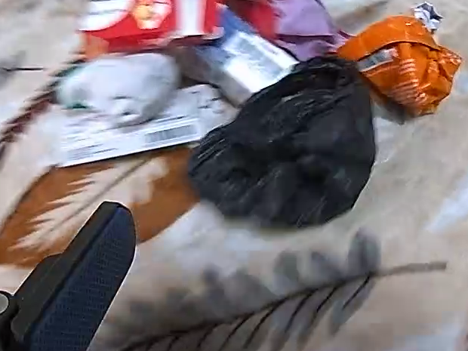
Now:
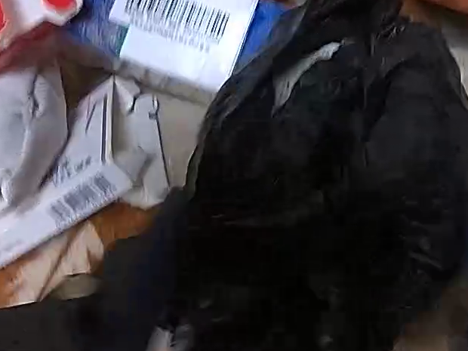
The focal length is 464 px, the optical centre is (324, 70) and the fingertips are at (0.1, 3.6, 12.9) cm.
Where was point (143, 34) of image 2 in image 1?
[239, 63]
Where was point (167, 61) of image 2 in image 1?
[248, 81]
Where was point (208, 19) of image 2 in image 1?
[274, 67]
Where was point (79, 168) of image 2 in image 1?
[178, 118]
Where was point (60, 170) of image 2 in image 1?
[161, 118]
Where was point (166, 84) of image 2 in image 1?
[237, 96]
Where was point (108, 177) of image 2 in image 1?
[195, 127]
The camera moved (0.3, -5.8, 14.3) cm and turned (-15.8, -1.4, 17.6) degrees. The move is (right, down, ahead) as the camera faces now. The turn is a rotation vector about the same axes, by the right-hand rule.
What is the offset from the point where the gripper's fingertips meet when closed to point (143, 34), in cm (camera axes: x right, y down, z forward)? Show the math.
Match in image 1: (239, 63)
Lens distortion: too large to triangulate
Depth by eye ~ 14.9 cm
Right of the camera ~ -6.2 cm
Down from the camera ~ -1.2 cm
Offset = (right, down, depth) - fingertips = (-6.2, -1.2, 14.9) - (0.1, 3.6, 12.9) = (-6.3, -4.8, 2.0) cm
If I closed now, would that point be between the fingertips? no
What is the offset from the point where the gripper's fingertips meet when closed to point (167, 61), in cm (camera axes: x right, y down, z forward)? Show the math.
Match in image 1: (248, 81)
Lens distortion: small
Without the rotation = (248, 81) rotated by (15.8, 1.4, -17.6) degrees = (245, -26)
Shift in y = -26 - 61 = -87 px
Pixels from centre = -26 - 70 = -96 px
Depth = (focal length * move down - pixels from centre * move ahead) / shift = (464 * (-5.8) - (-96) * 14.3) / (-87) = (-2691.2 - (-1372.8)) / (-87) = -1318.4 / (-87) = 15.2 cm
Right of the camera ~ -5.3 cm
Down from the camera ~ -0.3 cm
Offset = (right, down, depth) - fingertips = (-5.3, -0.3, 15.2) - (0.1, 3.6, 12.9) = (-5.4, -3.9, 2.3) cm
If I closed now, would that point be between the fingertips? no
